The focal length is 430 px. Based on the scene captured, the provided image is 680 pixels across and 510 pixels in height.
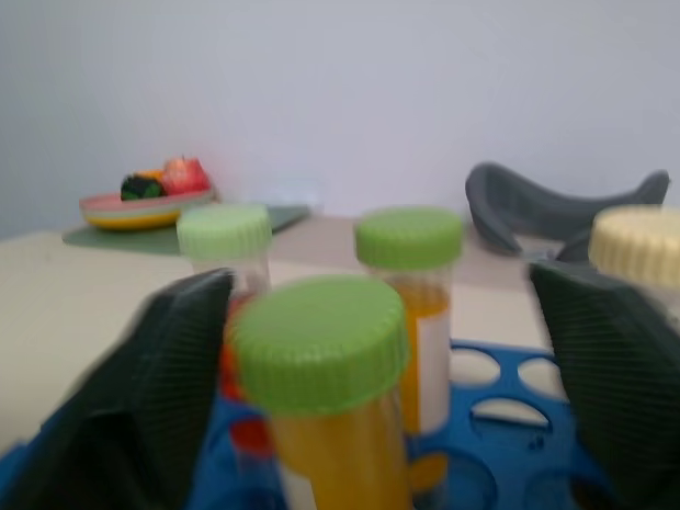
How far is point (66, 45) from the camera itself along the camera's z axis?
0.782 metres

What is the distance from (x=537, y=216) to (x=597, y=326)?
0.436m

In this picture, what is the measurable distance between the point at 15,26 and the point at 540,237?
0.982 metres

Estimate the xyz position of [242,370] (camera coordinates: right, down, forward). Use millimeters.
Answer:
(-19, 23, 87)

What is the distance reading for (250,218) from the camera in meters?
0.162

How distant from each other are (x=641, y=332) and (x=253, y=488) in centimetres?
12.1

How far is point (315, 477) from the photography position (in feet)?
0.315

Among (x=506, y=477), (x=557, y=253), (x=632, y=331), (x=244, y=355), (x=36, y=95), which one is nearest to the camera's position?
(x=632, y=331)

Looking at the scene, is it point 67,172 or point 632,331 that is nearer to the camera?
point 632,331

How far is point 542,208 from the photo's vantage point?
467mm

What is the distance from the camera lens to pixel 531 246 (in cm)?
43.7

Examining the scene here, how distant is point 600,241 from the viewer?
0.394 ft

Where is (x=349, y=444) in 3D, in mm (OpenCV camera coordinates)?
(2, 41, 92)

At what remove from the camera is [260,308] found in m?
0.096

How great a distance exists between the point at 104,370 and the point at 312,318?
0.133 feet

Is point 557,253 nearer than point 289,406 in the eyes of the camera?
No

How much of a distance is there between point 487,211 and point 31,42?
0.885 m

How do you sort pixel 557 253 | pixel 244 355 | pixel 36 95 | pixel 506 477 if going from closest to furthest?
pixel 244 355 < pixel 506 477 < pixel 557 253 < pixel 36 95

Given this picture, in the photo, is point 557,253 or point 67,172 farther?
point 67,172

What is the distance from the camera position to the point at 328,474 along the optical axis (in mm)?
95

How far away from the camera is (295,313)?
9.3cm

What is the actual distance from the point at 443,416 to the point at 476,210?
12.97 inches

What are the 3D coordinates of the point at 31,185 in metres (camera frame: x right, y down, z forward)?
(-0.645, -0.145, 0.892)
